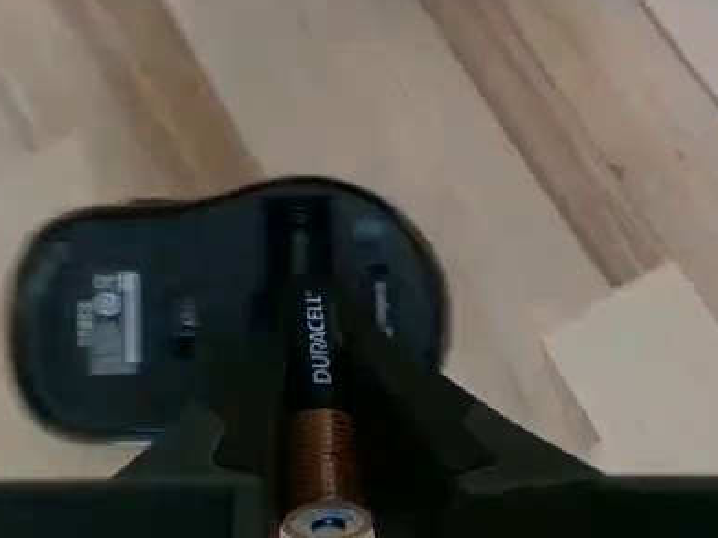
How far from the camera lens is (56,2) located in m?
0.175

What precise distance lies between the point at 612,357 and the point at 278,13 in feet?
0.450

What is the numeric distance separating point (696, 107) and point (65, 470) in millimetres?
205

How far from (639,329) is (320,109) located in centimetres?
10.6

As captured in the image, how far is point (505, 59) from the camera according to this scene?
183mm

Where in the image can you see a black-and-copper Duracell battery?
[313, 379]

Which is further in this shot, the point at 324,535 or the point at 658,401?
the point at 658,401

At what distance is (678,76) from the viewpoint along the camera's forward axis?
18.7cm

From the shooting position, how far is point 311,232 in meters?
0.121

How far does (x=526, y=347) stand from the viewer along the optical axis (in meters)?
0.170

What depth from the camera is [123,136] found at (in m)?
0.169

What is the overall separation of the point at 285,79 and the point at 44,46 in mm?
77

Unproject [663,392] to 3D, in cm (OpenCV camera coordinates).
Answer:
(7.8, 3.2, 17.1)

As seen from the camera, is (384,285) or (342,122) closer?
(384,285)

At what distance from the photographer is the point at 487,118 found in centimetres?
18.0

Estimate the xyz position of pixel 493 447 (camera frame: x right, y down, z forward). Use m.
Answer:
(0.014, 0.019, 0.067)

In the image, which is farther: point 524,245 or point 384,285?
point 524,245

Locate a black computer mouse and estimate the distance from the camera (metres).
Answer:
[213, 335], 0.120 metres

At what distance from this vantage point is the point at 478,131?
0.586ft
